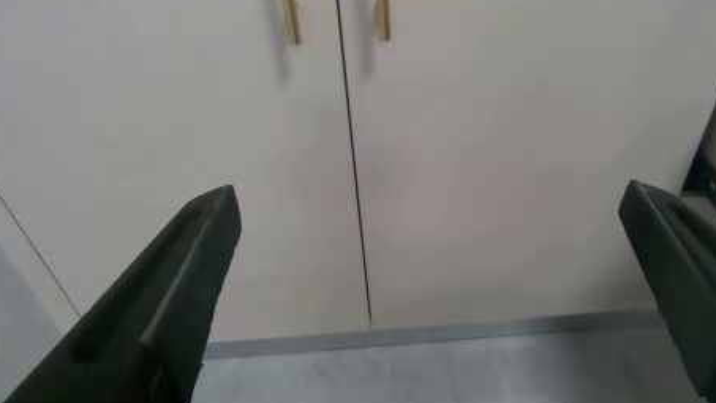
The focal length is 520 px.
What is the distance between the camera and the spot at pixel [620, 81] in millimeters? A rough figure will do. ~533 mm
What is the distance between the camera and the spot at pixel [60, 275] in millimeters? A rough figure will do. ~664 mm
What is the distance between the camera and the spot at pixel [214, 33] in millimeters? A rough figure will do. ~488 mm
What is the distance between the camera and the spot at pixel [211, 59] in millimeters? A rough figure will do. ~503 mm
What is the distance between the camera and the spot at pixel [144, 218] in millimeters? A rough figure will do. ~619 mm
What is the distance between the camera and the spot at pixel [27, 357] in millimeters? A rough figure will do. ~654 mm
